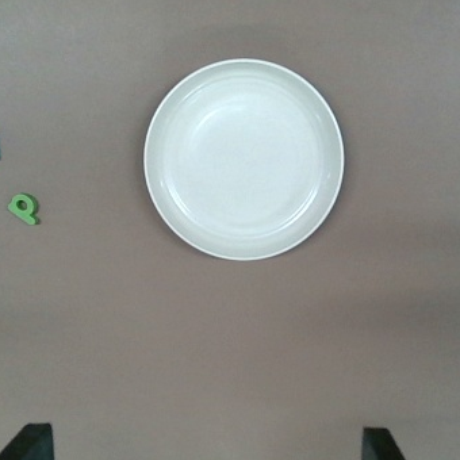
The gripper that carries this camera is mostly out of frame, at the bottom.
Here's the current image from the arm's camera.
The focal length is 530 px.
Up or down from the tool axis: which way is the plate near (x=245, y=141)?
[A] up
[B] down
[A]
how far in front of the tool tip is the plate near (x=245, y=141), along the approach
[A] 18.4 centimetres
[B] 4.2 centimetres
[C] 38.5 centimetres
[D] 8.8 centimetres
[C]
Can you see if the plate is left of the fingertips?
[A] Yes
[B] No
[B]
